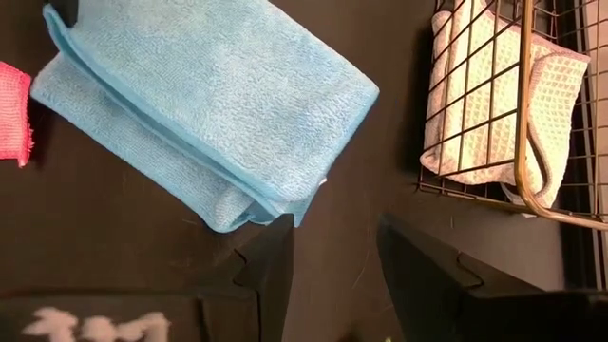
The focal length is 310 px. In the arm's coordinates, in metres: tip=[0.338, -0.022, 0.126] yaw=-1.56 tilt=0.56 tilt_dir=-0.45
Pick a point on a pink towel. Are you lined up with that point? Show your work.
Pink towel: pixel (15, 132)
Where the gripper would land: (271, 219)
Error right in the picture: about -0.160 m
Error up in the picture: about 0.052 m
Picture right, in the arm's axes = (cos(yaw), sin(yaw)) = (cos(-1.56), sin(-1.56)) = (0.011, -1.000)
Picture up, in the arm's axes = (-sin(yaw), cos(yaw)) = (1.000, 0.011)
Move = error right * picture right + error up * picture up = -0.160 * (0.011, -1.000) + 0.052 * (1.000, 0.011) = (0.050, 0.161) m
Goal = tip + move = (0.338, -0.022) + (0.050, 0.161) = (0.388, 0.139) m
Length of the move = sqrt(0.050^2 + 0.161^2) = 0.169 m
Lined up (within 0.02 m)? 0.169 >= 0.02, so no
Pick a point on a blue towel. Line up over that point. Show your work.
Blue towel: pixel (197, 82)
Where the gripper would land: (271, 219)
Error right in the picture: about -0.058 m
Error up in the picture: about 0.097 m
Picture right, in the arm's axes = (cos(yaw), sin(yaw)) = (cos(-1.56), sin(-1.56)) = (0.011, -1.000)
Picture up, in the arm's axes = (-sin(yaw), cos(yaw)) = (1.000, 0.011)
Move = error right * picture right + error up * picture up = -0.058 * (0.011, -1.000) + 0.097 * (1.000, 0.011) = (0.096, 0.059) m
Goal = tip + move = (0.338, -0.022) + (0.096, 0.059) = (0.434, 0.037) m
Length of the move = sqrt(0.096^2 + 0.059^2) = 0.113 m
Already lined up (within 0.02 m)? 0.113 >= 0.02, so no
